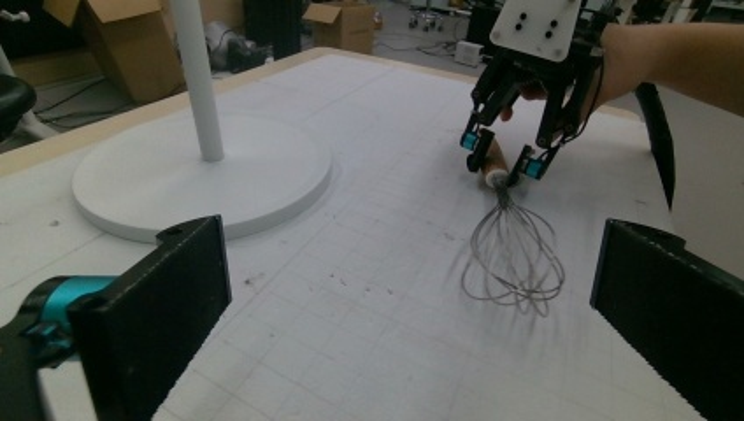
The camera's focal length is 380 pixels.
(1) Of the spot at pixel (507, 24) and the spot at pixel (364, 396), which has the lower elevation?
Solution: The spot at pixel (364, 396).
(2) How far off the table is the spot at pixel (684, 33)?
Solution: 131mm.
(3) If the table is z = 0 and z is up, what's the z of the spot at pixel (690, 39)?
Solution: 128mm.
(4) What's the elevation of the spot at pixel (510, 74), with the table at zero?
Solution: 94mm.
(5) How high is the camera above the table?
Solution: 181mm.
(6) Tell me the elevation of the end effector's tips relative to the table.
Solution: 108mm.
